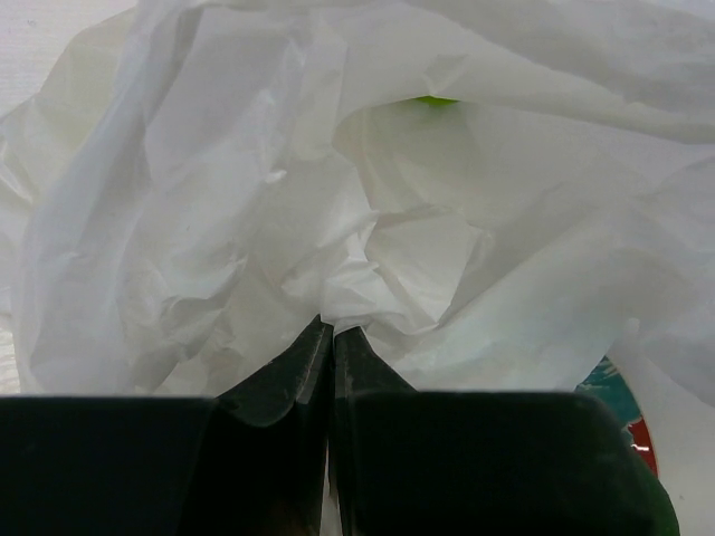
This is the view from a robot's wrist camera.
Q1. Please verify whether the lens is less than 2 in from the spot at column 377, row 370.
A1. No.

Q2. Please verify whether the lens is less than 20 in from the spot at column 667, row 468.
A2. Yes.

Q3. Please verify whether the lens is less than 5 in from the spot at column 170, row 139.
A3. No.

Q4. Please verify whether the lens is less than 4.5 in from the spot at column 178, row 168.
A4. No.

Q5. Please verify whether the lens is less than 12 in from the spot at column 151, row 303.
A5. Yes.

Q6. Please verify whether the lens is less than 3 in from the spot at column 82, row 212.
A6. No.

